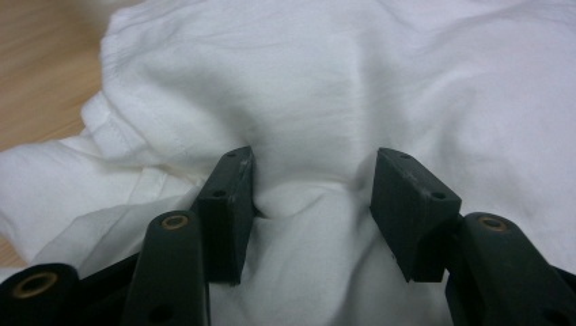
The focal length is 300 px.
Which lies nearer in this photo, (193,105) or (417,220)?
(417,220)

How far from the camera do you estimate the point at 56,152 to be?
146mm

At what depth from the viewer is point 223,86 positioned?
12.9 cm

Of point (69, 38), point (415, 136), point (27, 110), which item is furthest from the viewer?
point (69, 38)

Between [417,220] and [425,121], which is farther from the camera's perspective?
[425,121]

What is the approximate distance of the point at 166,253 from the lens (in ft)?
0.204

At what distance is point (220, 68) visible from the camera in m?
0.131

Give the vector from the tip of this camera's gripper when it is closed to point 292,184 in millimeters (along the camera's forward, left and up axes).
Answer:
(13, 8, -1)

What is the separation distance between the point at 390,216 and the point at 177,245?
0.211 ft

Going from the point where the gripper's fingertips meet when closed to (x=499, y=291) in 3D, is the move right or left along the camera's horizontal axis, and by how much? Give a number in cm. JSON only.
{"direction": "right", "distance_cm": 3.0}

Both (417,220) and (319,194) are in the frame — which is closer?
(417,220)

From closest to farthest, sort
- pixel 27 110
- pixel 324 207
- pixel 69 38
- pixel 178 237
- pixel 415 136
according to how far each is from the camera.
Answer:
1. pixel 178 237
2. pixel 324 207
3. pixel 415 136
4. pixel 27 110
5. pixel 69 38

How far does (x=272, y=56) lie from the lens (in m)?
0.141

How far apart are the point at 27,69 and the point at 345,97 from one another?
192 mm

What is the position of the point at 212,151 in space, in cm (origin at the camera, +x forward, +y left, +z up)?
(13.1, 3.4, 0.5)

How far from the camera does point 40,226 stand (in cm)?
12.3

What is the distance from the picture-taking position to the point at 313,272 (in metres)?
0.093

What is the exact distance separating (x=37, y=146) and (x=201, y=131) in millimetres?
90

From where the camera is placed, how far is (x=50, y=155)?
14.4 cm

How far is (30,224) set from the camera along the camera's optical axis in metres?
0.123

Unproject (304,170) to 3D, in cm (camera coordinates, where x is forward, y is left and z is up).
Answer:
(12.6, -0.7, -0.3)

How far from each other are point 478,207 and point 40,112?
0.730 ft

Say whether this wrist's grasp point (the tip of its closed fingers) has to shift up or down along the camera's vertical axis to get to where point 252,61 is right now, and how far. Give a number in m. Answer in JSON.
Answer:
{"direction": "up", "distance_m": 0.054}

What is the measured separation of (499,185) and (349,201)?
0.061 meters

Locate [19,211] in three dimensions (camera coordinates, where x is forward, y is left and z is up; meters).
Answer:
(0.126, 0.116, -0.021)

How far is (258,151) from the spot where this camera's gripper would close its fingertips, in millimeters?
28

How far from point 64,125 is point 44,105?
0.075 feet
